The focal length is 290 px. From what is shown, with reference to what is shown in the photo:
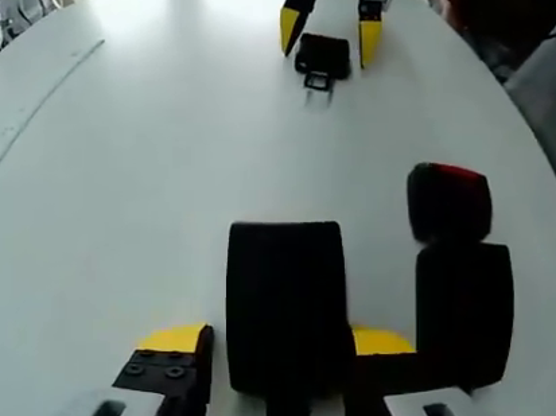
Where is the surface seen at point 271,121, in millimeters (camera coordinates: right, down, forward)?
(-5, -64, 206)

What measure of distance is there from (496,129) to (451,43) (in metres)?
0.210

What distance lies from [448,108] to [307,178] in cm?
17.2

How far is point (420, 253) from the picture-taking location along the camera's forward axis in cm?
13.7

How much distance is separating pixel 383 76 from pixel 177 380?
289 mm

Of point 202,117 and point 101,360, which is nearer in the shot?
point 101,360

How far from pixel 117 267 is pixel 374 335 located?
0.451 ft

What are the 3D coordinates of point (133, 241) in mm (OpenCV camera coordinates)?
(-85, 21, 152)

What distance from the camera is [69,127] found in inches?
8.20

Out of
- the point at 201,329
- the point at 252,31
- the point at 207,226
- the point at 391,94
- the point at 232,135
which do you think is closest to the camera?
the point at 201,329

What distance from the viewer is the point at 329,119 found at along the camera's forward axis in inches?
8.21

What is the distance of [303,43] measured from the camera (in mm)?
227

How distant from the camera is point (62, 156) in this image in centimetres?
18.8

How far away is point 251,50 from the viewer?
0.882ft

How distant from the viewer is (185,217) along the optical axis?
16.2 cm

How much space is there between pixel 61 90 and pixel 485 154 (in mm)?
452

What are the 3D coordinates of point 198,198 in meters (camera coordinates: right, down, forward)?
(-0.048, -0.005, 0.169)

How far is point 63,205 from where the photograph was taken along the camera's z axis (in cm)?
16.3

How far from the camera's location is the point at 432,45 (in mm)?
309

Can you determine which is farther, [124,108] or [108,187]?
[124,108]

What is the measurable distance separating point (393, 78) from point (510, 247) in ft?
0.627

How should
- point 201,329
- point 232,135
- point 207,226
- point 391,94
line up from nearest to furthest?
point 201,329
point 207,226
point 232,135
point 391,94
